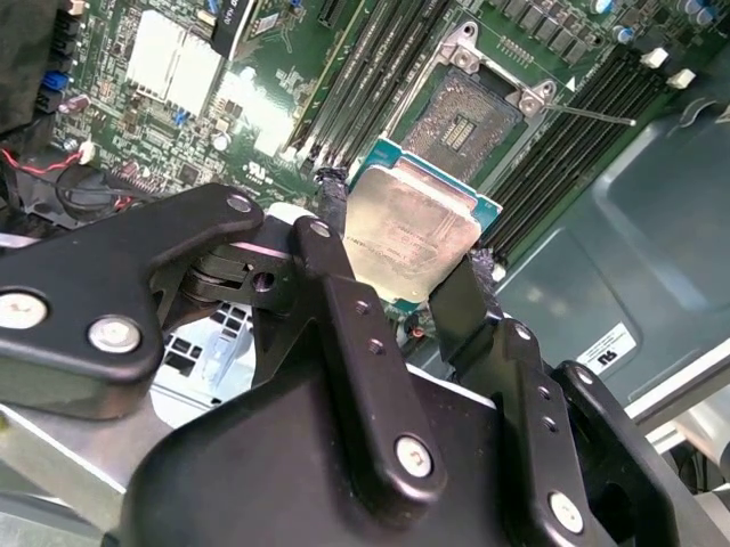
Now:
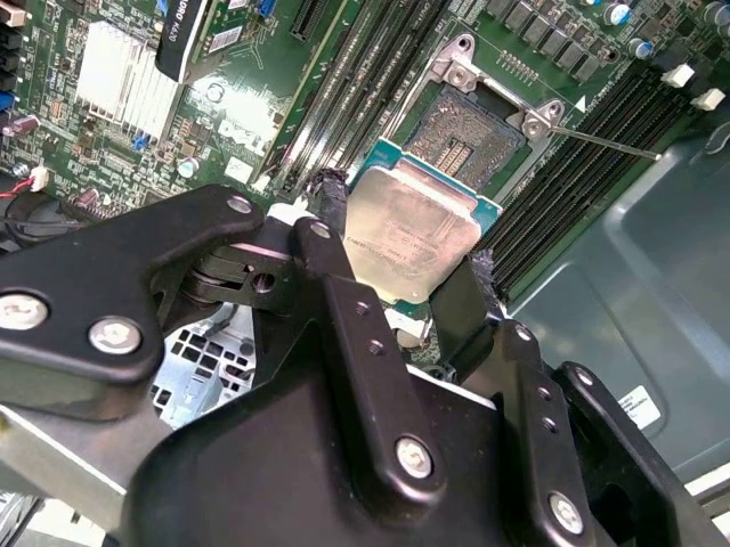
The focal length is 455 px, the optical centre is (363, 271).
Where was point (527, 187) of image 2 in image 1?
[524, 159]
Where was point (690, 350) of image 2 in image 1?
[662, 289]
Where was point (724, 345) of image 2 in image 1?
[689, 282]
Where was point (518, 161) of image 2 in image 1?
[516, 135]
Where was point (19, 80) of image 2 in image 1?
[75, 63]
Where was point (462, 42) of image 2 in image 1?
[467, 29]
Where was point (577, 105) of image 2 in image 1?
[568, 85]
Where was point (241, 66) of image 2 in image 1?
[272, 50]
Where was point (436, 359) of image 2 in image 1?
hidden
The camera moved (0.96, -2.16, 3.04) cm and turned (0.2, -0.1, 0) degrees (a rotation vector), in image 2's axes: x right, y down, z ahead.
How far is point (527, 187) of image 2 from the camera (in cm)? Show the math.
Same point in image 1: (524, 159)
Lens distortion: small
Without the rotation = (524, 159) rotated by (-0.2, 0.1, 0) degrees = (525, 161)
Parallax in y = 161 - 187 = -26 px
Pixels from centre = 161 - 271 = -110 px
Depth = (focal length * move down - pixels from centre * move ahead) / parallax = (455 * (-2.16) - (-110) * 3.04) / (-26) = (-982.8 - (-334.4)) / (-26) = -648.4 / (-26) = 24.9 cm
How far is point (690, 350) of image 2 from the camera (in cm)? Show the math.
Same point in image 1: (662, 289)
Lens distortion: small
Without the rotation = (662, 289) rotated by (-0.2, 0.1, 0) degrees = (663, 291)
Parallax in y = 291 - 350 = -59 px
Pixels from centre = 291 - 271 = 20 px
Depth = (focal length * move down - pixels from centre * move ahead) / parallax = (455 * (-2.16) - 20 * 3.04) / (-59) = (-982.8 - 60.8) / (-59) = -1043.6 / (-59) = 17.7 cm
